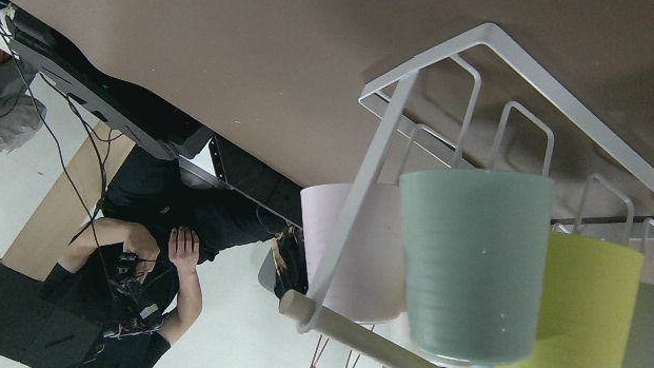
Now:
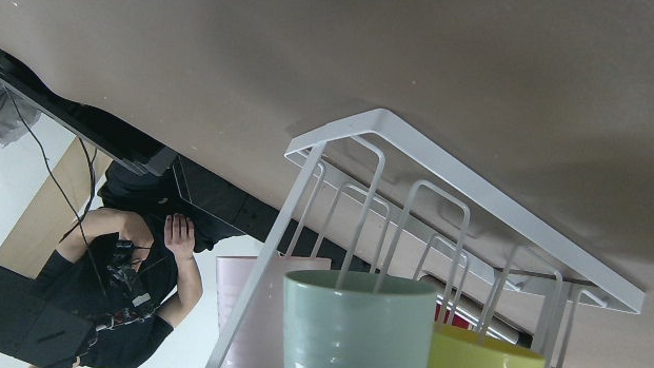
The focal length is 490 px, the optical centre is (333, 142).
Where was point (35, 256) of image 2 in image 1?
[44, 258]
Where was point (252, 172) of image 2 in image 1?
[297, 143]
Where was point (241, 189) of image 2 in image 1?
[276, 169]
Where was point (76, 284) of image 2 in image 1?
[74, 296]
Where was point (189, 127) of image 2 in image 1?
[242, 92]
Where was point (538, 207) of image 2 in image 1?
[625, 124]
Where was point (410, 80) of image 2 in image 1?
out of view
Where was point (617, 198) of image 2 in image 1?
out of view
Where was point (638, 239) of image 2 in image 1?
out of view
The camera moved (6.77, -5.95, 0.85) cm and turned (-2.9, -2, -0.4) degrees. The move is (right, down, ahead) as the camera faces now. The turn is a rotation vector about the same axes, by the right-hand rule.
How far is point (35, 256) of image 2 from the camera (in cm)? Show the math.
Match in image 1: (44, 258)
Lens distortion: small
Corrected for the turn = (44, 258) rotated by (2.9, 2, 0.4) degrees = (69, 228)
Parallax in x = 69 - 35 = 34 px
Pixels from centre = 69 - 333 = -264 px
Depth = (focal length × move right - pixels from centre × move ahead) / parallax = (490 × 6.77 - (-264) × 0.85) / 34 = (3317.3 - (-224.4)) / 34 = 3541.7 / 34 = 104.2 cm
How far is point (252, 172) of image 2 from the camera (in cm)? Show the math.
Match in image 1: (297, 143)
Lens distortion: small
Corrected for the turn = (297, 143) rotated by (2.9, 2, 0.4) degrees = (314, 118)
Parallax in x = 314 - 252 = 62 px
Pixels from centre = 314 - 333 = -19 px
Depth = (focal length × move right - pixels from centre × move ahead) / parallax = (490 × 6.77 - (-19) × 0.85) / 62 = (3317.3 - (-16.15)) / 62 = 3333.45 / 62 = 53.8 cm
